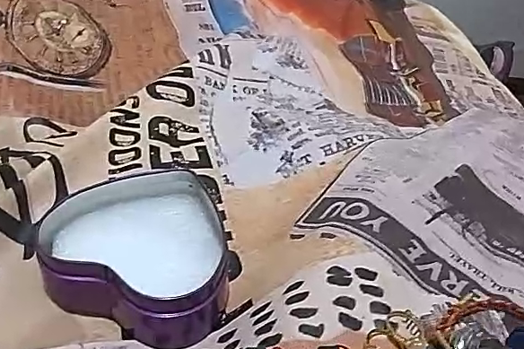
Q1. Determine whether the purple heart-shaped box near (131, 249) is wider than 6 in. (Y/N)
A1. N

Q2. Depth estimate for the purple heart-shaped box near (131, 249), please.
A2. Depth: 26.9 cm.

